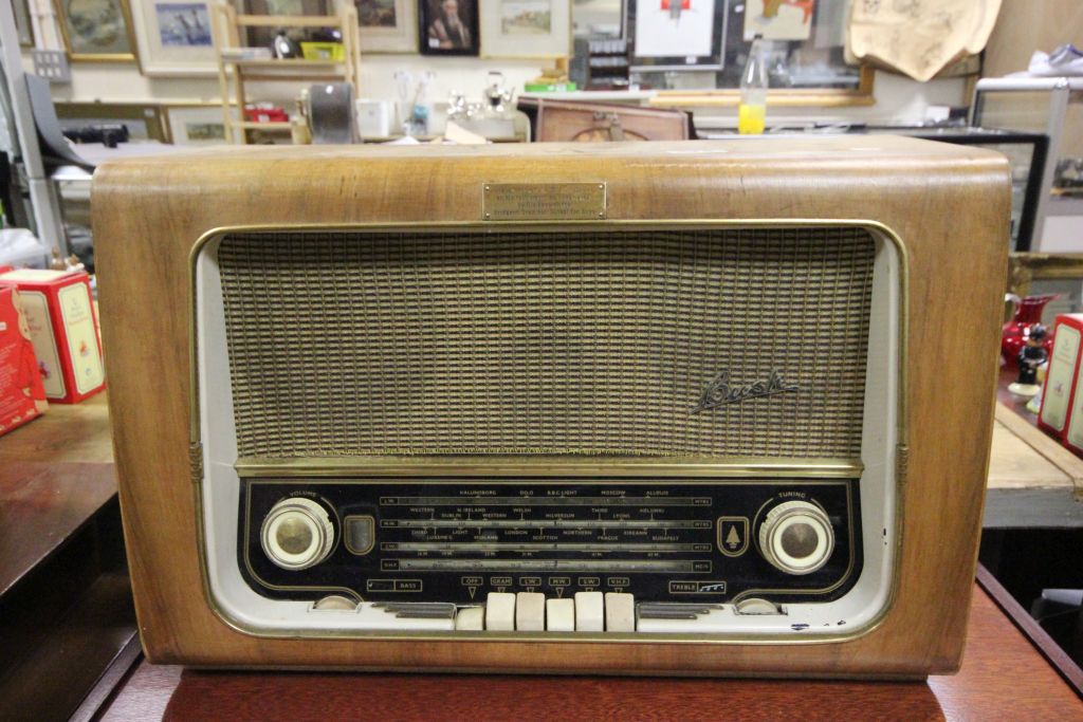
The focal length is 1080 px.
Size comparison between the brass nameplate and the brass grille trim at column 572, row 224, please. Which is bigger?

brass grille trim

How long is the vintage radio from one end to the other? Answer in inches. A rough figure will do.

21

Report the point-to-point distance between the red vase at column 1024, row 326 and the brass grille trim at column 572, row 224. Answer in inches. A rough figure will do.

32

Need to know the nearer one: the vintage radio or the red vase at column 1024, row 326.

vintage radio

